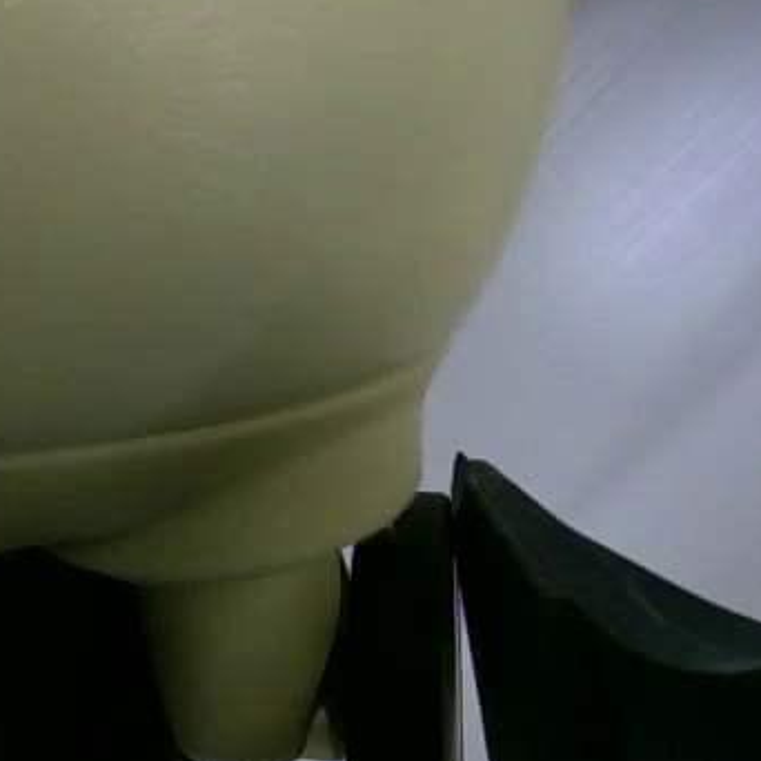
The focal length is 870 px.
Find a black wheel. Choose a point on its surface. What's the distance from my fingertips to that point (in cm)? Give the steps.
Where the fingertips would meet: pixel (297, 481), depth ~ 14.9 cm
Black wheel: pixel (406, 690), depth ~ 10.8 cm
Ahead = object depth - fingertip depth = 10.8 - 14.9 = -4.1 cm
Right of the fingertips ~ 1.5 cm
Down from the fingertips ~ 2.1 cm
Total distance = sqrt(ahead**2 + right**2 + down**2) = sqrt((-4.1)**2 + 1.5**2 + 2.1**2) = 4.8 cm
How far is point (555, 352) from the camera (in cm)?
30.5
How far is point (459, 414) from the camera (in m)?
0.307
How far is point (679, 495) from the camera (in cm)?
32.5
